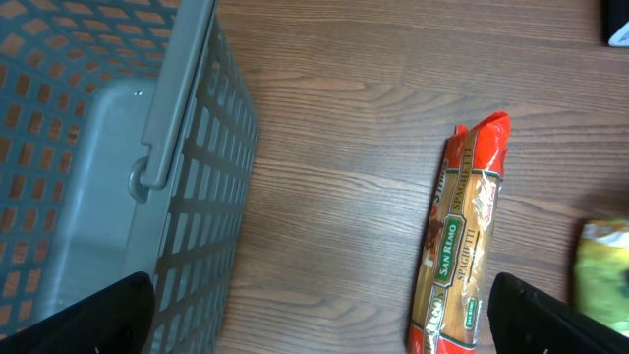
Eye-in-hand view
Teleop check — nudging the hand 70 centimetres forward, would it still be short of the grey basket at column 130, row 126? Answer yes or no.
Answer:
no
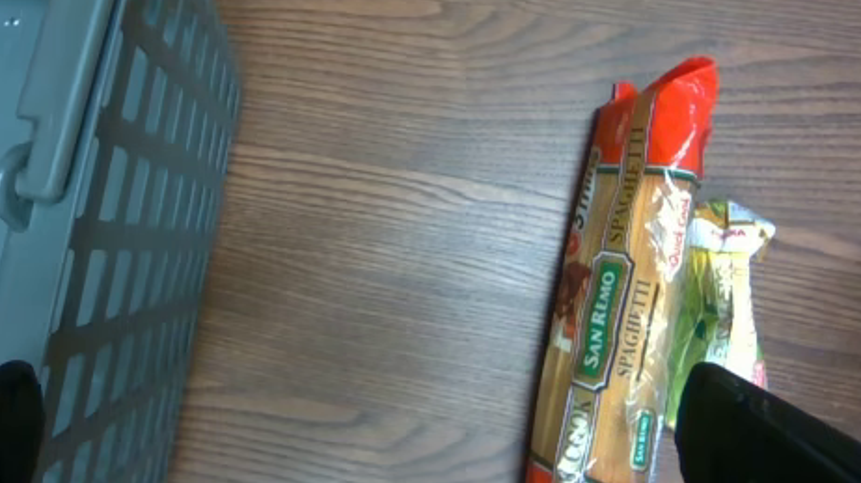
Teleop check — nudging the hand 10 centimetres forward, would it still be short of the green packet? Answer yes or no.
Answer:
yes
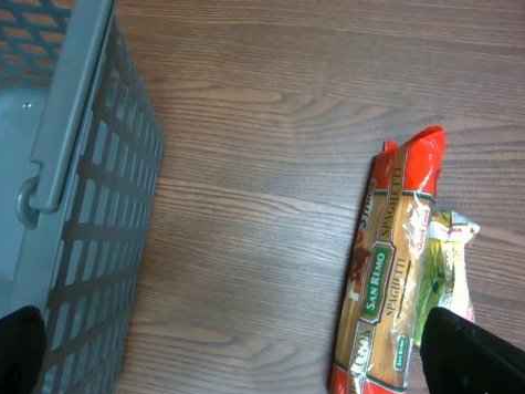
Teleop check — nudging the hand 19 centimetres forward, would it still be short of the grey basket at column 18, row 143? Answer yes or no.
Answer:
yes
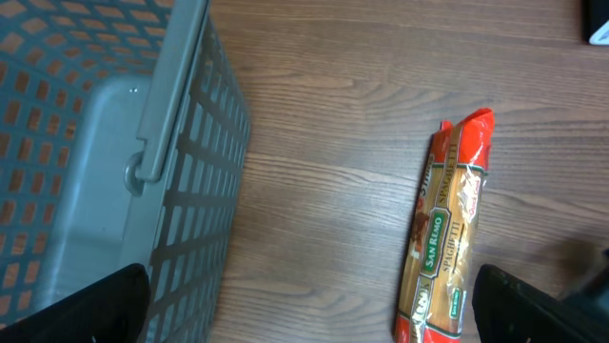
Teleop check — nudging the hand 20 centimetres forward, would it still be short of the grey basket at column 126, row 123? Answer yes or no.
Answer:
yes
